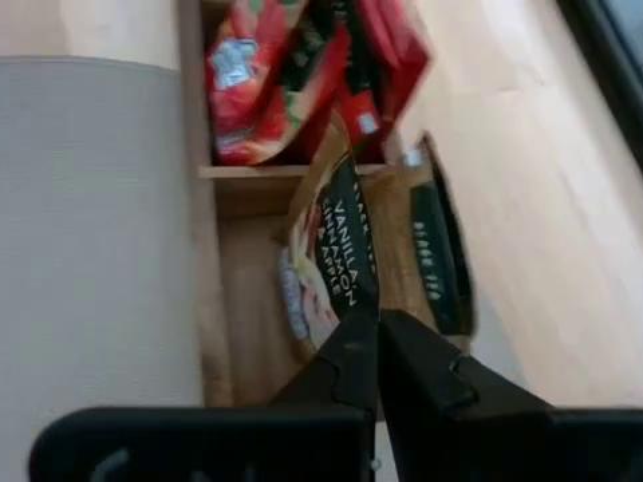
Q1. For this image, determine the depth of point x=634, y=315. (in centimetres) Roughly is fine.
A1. It's 23cm away.

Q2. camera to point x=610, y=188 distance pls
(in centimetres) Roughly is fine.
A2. That's 25cm.

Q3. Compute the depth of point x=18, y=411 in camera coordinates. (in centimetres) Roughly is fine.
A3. Looks like 15cm.

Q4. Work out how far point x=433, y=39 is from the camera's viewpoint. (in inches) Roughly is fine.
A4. 10in or so.

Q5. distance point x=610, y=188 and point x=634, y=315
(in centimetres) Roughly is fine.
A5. 8cm or so.

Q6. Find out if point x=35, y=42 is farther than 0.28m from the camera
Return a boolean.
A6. false

